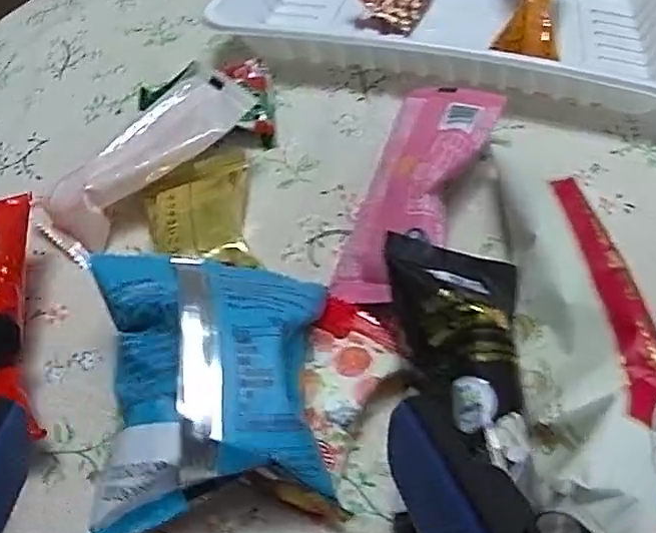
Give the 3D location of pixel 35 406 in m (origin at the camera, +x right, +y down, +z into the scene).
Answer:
(-0.102, 0.051, 0.196)

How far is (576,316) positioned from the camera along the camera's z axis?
0.583 ft

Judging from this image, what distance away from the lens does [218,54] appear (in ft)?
1.106

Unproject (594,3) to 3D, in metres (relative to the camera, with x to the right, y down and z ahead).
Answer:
(0.186, -0.169, 0.356)

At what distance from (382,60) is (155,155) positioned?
128mm

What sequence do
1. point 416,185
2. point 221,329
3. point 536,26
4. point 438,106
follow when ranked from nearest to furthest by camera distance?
point 221,329, point 416,185, point 438,106, point 536,26

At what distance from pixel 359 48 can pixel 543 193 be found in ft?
0.434

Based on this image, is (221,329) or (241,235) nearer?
(221,329)

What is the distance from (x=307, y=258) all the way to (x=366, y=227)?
2.6 centimetres

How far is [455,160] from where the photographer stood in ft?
0.748

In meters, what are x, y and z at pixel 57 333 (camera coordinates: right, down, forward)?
(-0.102, 0.026, 0.216)

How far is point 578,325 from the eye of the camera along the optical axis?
0.176 m

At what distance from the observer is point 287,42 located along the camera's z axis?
304mm

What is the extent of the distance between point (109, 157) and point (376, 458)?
0.165 meters

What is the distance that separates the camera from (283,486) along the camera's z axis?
0.161 meters

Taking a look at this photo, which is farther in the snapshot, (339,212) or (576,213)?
(339,212)

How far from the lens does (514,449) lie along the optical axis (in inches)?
5.76

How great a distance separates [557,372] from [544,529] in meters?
0.105

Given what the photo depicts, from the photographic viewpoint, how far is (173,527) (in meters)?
0.165

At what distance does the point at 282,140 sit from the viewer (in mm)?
281

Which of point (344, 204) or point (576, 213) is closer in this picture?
point (576, 213)

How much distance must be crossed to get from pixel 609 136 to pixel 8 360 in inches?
10.77

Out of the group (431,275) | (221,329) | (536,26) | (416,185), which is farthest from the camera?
(536,26)
